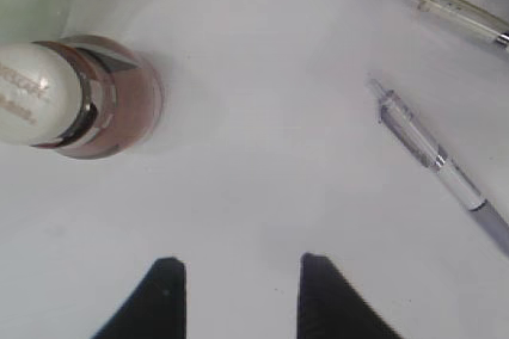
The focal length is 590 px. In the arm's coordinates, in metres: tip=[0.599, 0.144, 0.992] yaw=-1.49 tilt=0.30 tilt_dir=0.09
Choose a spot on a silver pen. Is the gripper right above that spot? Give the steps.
Silver pen: at (394, 113)
Where the gripper would land: (236, 172)
Offset right in the picture ≈ 0.091 m
Offset up in the picture ≈ 0.035 m
Picture right, in the arm's axes = (cos(yaw), sin(yaw)) = (cos(-1.49), sin(-1.49)) = (0.081, -0.997)
Picture up, in the arm's axes = (-sin(yaw), cos(yaw)) = (0.997, 0.081)
Move = offset right · picture right + offset up · picture up = 0.091 · (0.081, -0.997) + 0.035 · (0.997, 0.081) = (0.042, -0.088) m
New position = tip + move = (0.599, 0.144) + (0.042, -0.088) = (0.641, 0.056) m
Distance to move = √(0.042² + (-0.088)²) = 0.098 m
Lined up (within 0.02 m)? 0.098 ≥ 0.02, so no
